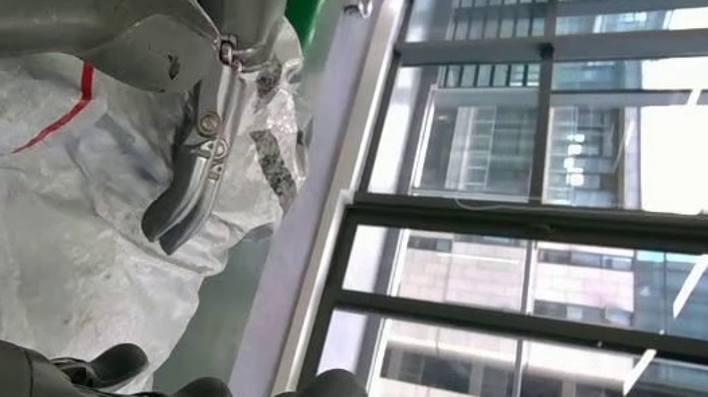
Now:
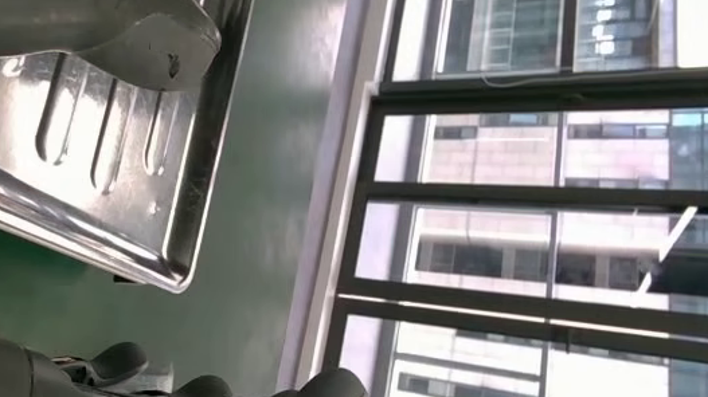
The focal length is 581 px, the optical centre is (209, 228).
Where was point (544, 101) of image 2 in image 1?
[515, 227]
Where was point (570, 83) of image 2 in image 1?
[538, 213]
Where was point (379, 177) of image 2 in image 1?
[348, 285]
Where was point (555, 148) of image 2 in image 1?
[523, 275]
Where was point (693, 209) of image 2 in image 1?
[653, 352]
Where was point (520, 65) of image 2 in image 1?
[495, 187]
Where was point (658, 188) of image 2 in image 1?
[623, 323]
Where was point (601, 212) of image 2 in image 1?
[566, 343]
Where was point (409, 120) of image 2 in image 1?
[382, 231]
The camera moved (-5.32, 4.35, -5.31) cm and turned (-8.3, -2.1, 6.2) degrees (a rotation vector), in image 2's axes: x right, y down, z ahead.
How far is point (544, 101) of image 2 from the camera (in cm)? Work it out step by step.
Match in image 1: (515, 227)
Lens distortion: small
With the camera's turn undone = (515, 227) rotated by (8.3, 2.1, -6.2) degrees = (541, 106)
Parallax in y = 106 - 101 = 5 px, too small to triangulate
Depth ≈ 262.4 cm
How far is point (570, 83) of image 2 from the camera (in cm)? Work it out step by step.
Match in image 1: (538, 213)
Lens distortion: small
With the camera's turn undone = (538, 213) rotated by (8.3, 2.1, -6.2) degrees = (565, 88)
Parallax in x = 565 - 570 = -5 px, too small to triangulate
Depth ≈ 253.1 cm
